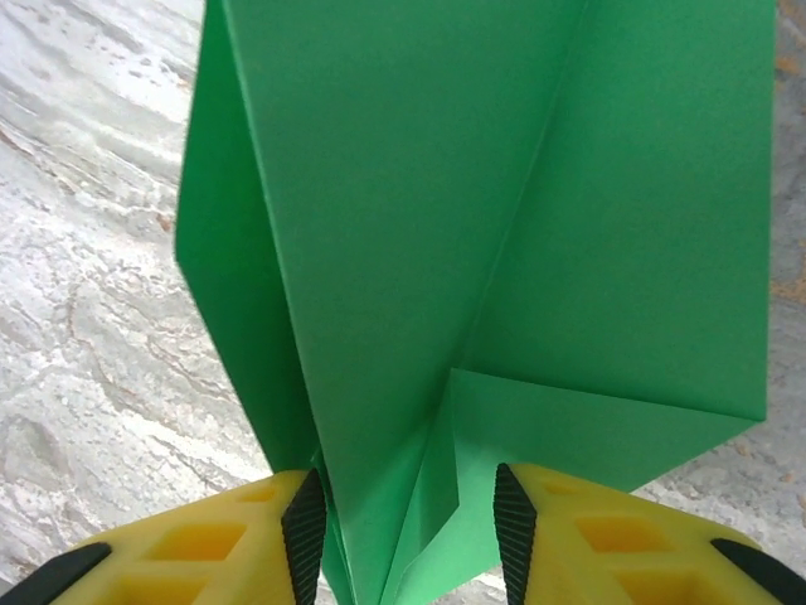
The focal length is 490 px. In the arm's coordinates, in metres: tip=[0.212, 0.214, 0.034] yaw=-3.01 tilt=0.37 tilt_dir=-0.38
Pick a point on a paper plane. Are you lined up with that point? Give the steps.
Paper plane: at (479, 189)
Spot straight below the gripper: (432, 446)
Gap right in the picture ≈ 0.011 m
Gap up in the picture ≈ 0.055 m
Picture right, in the arm's axes = (cos(yaw), sin(yaw)) = (cos(-3.01), sin(-3.01)) = (-0.991, -0.131)
Picture up, in the arm's axes = (-sin(yaw), cos(yaw)) = (0.131, -0.991)
Move = gap right × picture right + gap up × picture up = 0.011 × (-0.991, -0.131) + 0.055 × (0.131, -0.991) = (-0.004, -0.056) m
New position = tip + move = (0.212, 0.214) + (-0.004, -0.056) = (0.208, 0.158) m
Length of the move = √((-0.004)² + (-0.056)²) = 0.056 m
Lined up (within 0.02 m)? 0.056 ≥ 0.02, so no
